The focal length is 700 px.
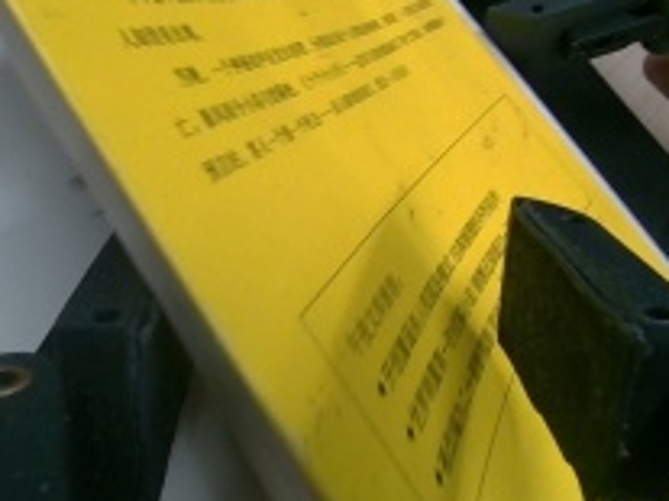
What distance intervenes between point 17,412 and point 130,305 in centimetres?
1.6

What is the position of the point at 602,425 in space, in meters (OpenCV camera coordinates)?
(0.028, 0.018, 0.077)

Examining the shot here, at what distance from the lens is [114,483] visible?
7.0 centimetres

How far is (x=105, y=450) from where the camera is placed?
0.070 meters

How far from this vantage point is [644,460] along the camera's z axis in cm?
7.5

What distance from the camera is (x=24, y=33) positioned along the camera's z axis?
71mm

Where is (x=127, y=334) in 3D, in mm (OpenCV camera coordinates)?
(-20, 8, 67)

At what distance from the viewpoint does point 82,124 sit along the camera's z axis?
7.8 centimetres

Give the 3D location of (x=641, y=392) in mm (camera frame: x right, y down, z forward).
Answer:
(30, 14, 72)

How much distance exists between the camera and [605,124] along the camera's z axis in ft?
0.785

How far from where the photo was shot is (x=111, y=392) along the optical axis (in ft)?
0.224

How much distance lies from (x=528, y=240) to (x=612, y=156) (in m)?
0.157

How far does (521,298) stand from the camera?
95 mm

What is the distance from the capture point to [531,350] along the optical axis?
9.3cm

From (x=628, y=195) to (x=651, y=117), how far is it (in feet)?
0.463
